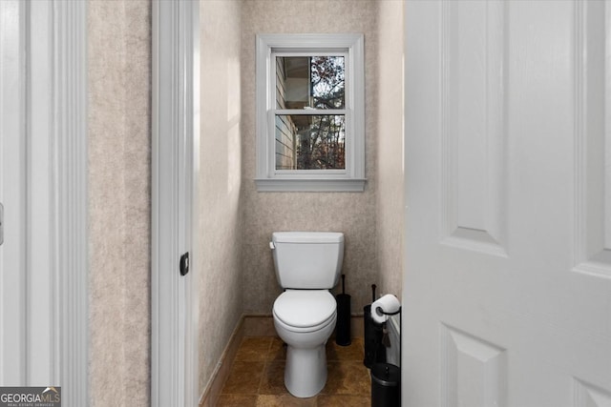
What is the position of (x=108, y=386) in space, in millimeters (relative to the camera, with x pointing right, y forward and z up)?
(-407, 665, -378)

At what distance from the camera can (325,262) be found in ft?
6.91

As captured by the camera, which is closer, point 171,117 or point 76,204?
point 76,204

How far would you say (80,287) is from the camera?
558 millimetres

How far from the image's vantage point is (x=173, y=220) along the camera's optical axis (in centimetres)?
78

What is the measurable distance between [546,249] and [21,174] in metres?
0.88

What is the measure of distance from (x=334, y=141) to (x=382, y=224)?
74 cm

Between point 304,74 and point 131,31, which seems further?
point 304,74

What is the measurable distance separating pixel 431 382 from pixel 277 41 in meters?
2.25

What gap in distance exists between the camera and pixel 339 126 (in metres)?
2.40

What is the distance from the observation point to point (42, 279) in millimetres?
507

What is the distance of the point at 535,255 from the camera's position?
0.60 meters

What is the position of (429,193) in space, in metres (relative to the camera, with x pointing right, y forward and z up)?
(0.31, 0.80, 0.02)

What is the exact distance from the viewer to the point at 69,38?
0.52 meters

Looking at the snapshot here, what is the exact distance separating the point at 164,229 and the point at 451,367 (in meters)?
0.76

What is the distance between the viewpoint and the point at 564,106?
56cm

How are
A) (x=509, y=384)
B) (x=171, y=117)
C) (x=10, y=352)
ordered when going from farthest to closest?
(x=171, y=117) > (x=509, y=384) > (x=10, y=352)

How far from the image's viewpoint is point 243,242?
2.33 meters

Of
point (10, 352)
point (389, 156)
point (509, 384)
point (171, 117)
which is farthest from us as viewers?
point (389, 156)

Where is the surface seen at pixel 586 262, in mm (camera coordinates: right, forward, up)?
(467, 535, -98)

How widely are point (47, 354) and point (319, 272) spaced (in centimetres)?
167

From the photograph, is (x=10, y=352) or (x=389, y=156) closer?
(x=10, y=352)

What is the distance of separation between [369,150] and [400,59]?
820mm
